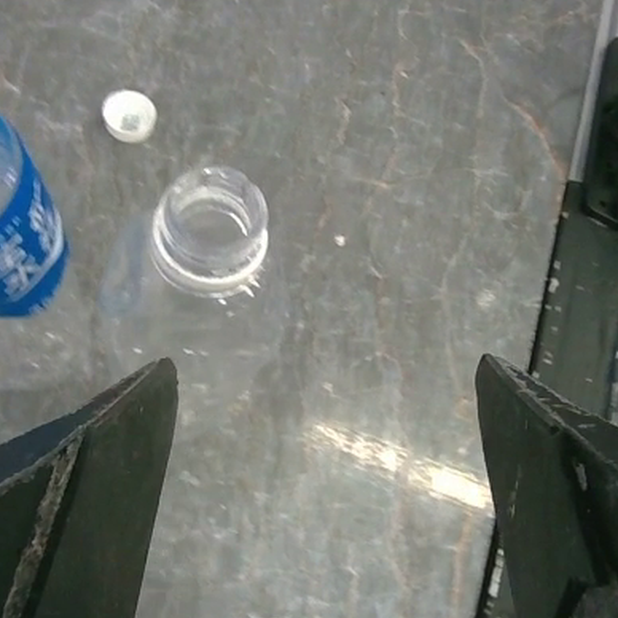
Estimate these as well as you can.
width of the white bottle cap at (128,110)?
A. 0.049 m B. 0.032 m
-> B.
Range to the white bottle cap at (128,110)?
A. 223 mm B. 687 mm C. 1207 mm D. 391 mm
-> D.
